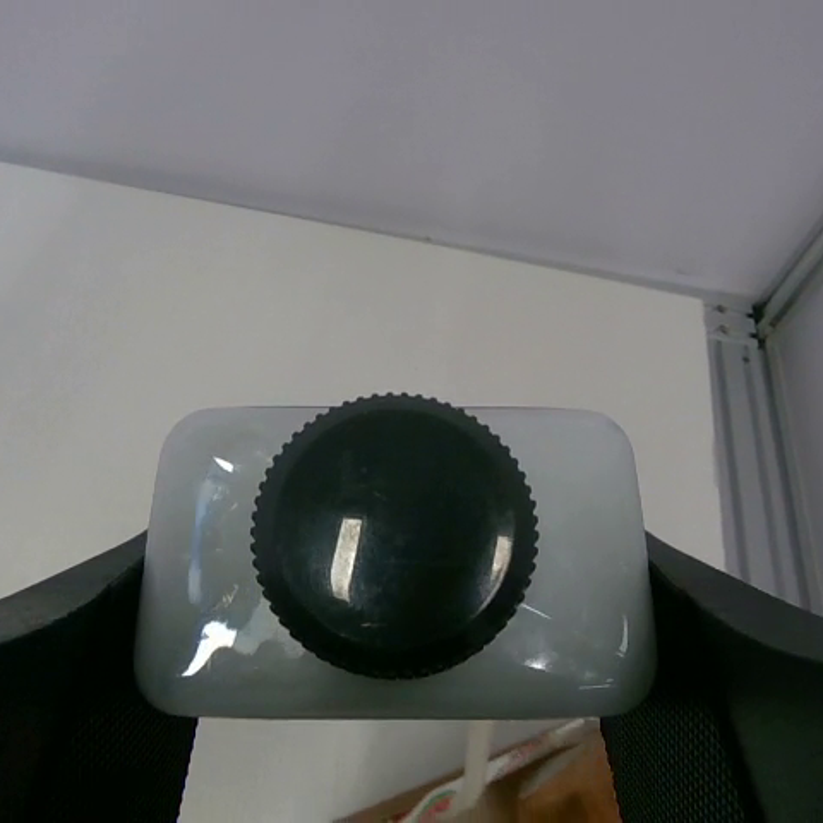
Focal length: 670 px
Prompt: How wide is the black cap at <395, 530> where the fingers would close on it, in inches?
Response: 1.4in

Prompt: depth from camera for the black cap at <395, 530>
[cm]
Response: 8.1cm

